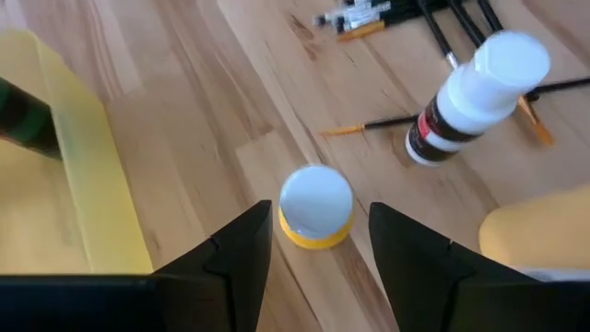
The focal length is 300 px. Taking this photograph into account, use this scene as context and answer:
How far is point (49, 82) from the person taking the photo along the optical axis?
6.83 inches

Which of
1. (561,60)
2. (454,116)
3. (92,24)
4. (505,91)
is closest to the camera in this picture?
(505,91)

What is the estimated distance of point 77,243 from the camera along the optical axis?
21.1 centimetres

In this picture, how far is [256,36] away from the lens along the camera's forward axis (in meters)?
0.253

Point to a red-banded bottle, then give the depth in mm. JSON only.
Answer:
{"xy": [470, 102], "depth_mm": 136}

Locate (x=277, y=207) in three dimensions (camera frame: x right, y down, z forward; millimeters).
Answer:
(-14, 27, 209)

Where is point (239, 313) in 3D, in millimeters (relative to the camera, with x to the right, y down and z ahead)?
(-13, 31, 65)

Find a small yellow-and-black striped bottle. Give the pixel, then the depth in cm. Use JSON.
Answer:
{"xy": [315, 207], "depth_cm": 10.8}

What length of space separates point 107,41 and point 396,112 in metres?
0.257

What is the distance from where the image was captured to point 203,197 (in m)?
0.215

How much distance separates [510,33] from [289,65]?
0.155m

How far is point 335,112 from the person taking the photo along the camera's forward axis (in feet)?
0.746

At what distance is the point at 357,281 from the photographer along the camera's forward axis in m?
0.192

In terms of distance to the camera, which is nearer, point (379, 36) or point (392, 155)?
point (392, 155)

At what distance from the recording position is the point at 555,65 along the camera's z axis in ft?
0.742

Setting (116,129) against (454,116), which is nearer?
(454,116)

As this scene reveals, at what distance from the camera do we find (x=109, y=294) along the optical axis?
0.113 ft

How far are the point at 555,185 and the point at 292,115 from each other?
188mm

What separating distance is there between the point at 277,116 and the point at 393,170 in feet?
0.311
